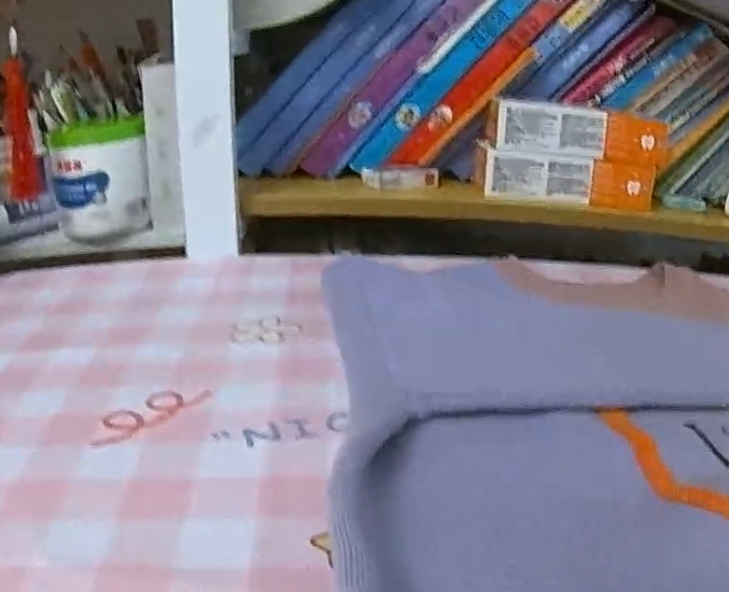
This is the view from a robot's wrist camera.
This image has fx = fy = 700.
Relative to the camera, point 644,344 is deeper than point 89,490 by 0.11 meters.
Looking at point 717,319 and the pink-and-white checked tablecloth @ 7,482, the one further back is point 717,319.
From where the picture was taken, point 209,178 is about 0.51 meters away.
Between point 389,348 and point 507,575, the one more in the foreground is point 507,575.
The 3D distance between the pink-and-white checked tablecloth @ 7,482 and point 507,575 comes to 0.20 meters.
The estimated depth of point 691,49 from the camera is 0.56 meters.
